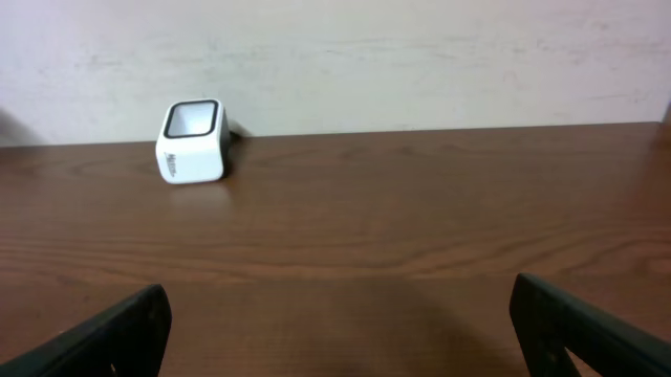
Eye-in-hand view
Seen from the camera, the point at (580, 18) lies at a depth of 515 millimeters.
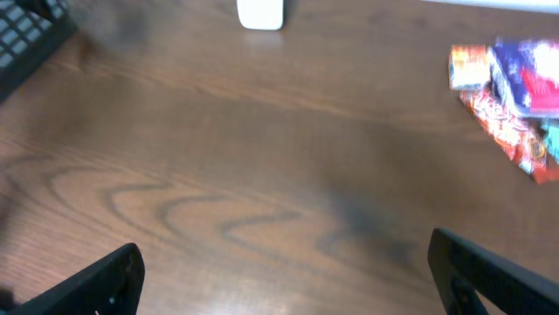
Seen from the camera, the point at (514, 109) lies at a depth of 417 millimeters.
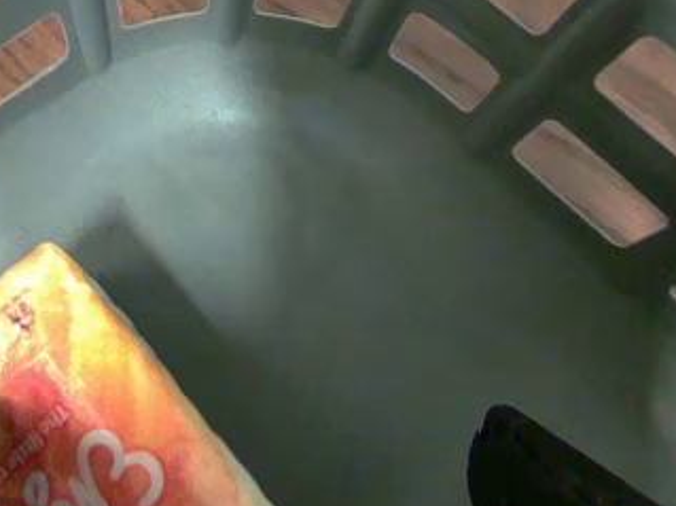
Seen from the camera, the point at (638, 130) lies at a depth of 115 millimeters.
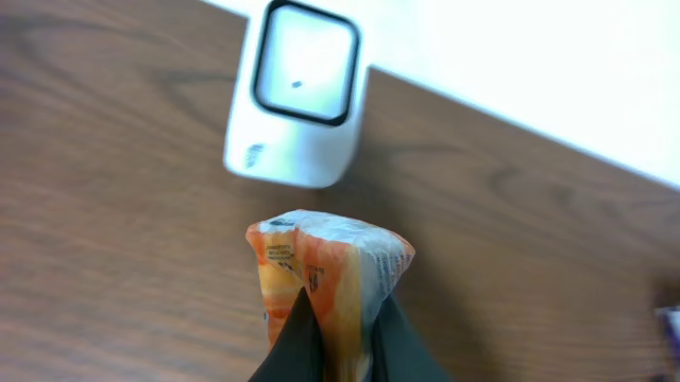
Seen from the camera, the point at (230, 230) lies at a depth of 261 millimeters.
